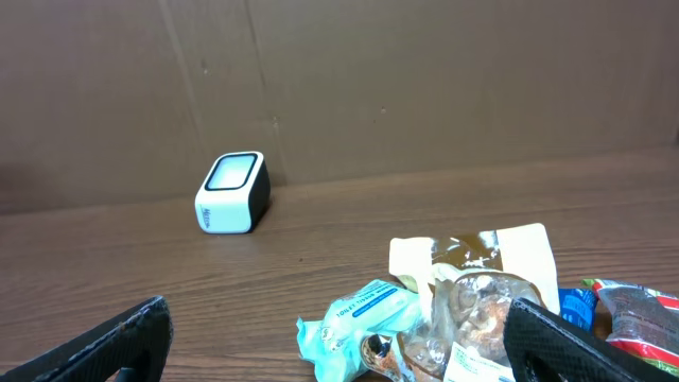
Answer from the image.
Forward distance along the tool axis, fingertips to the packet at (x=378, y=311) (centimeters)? 14.9 cm
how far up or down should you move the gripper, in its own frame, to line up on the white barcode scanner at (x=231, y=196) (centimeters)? 14.6 cm down
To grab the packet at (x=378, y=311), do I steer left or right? right
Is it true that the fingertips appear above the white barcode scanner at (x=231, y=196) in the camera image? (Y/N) N
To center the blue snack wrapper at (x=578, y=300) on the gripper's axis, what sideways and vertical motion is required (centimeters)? 18.9 cm to the right, then 11.9 cm down
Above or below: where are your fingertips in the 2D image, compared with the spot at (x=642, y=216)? below
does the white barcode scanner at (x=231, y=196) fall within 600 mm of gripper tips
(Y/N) Y
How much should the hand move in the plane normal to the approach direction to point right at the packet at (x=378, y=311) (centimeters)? 3.4 cm to the right, then 14.2 cm down
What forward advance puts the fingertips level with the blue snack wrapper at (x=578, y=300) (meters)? 0.136 m
